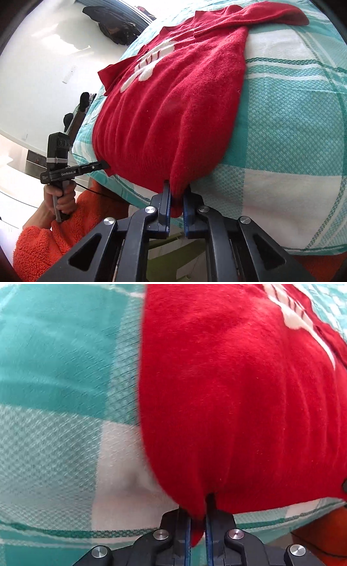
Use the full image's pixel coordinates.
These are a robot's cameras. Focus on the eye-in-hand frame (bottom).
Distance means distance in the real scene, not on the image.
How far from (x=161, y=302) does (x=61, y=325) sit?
0.05 m

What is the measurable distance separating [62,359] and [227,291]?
113mm

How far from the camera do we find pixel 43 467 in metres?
0.07

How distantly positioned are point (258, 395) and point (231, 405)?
19 millimetres

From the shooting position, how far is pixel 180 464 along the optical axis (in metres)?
0.08

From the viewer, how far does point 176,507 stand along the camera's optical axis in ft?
0.31

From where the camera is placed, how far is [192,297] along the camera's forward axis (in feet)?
0.32

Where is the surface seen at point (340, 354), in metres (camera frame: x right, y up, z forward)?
(0.301, 0.142, 0.258)

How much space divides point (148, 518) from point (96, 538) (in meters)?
0.03

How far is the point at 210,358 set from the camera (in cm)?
8.9

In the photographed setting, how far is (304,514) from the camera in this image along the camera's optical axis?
0.17 meters

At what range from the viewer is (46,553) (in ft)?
0.25

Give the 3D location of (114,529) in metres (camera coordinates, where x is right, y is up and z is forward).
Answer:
(-0.032, -0.052, 0.090)

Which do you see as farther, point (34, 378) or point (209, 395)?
point (209, 395)

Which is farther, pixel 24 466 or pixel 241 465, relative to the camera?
pixel 241 465

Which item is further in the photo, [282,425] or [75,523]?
[282,425]

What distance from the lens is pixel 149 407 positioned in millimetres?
80

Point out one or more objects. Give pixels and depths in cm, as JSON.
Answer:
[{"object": "small red sweater", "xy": [240, 385], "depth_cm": 9.2}]
